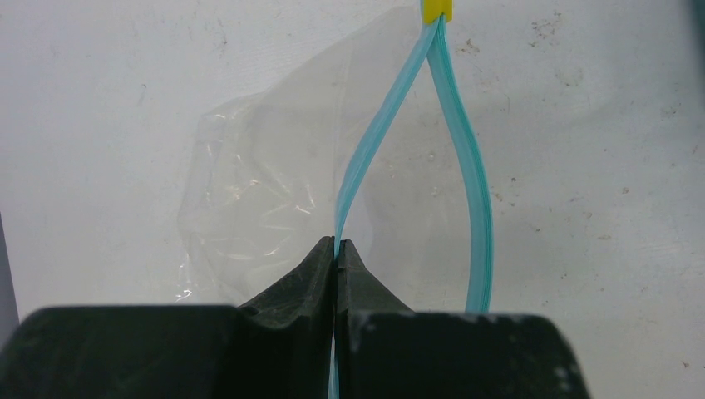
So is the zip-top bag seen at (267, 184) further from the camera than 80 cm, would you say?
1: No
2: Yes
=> 1
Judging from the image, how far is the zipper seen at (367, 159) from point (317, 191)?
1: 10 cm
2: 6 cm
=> 2
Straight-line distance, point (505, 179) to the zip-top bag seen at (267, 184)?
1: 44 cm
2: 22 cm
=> 2
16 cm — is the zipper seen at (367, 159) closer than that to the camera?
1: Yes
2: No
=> 2
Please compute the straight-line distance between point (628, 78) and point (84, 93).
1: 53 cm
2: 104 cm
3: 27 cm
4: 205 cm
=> 1
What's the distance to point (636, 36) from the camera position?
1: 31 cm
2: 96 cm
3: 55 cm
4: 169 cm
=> 1
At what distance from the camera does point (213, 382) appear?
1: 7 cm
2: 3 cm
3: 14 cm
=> 2
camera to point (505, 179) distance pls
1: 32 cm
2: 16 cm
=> 1
